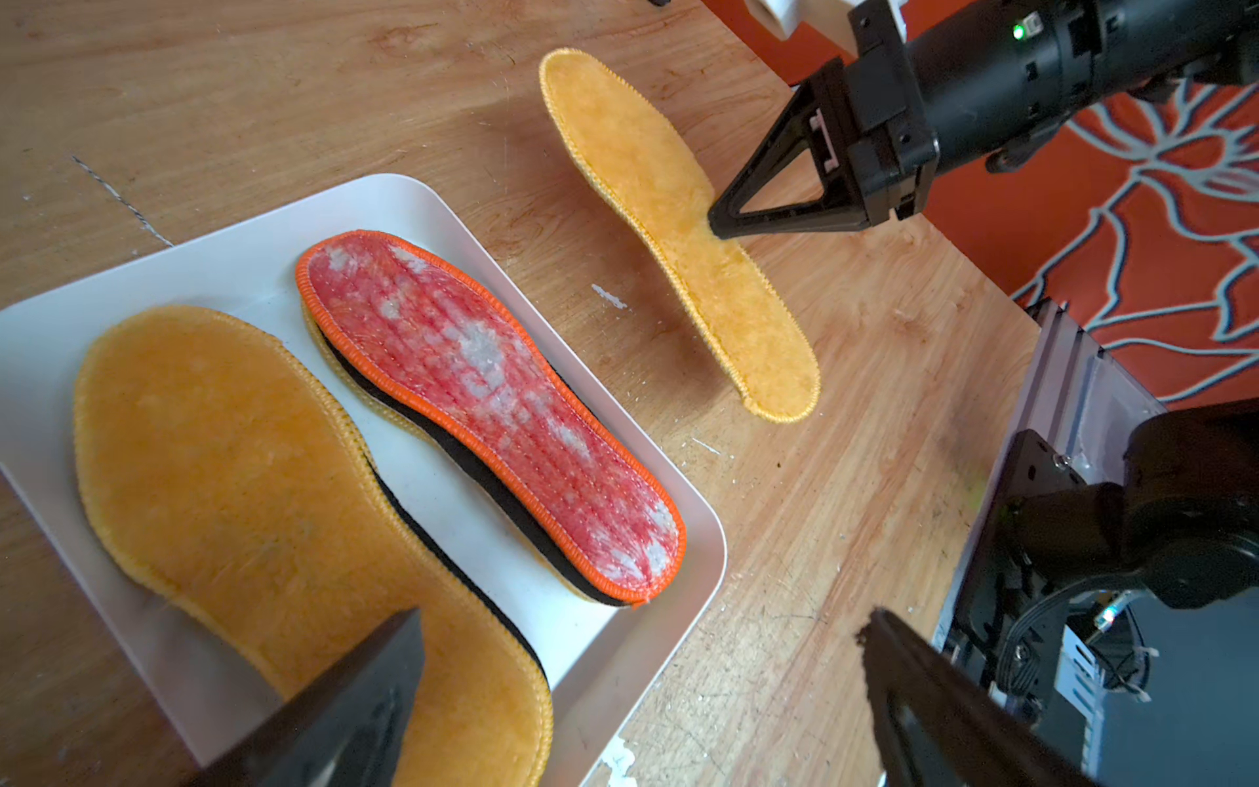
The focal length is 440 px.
Considering only width, is the mottled red-white insole near 430,337 too wide to pass between fingers opened to 8 centimeters?
No.
On the screen, to get to the white tray near 605,651, which vertical direction does the mottled red-white insole near 430,337 need to take?
Down.
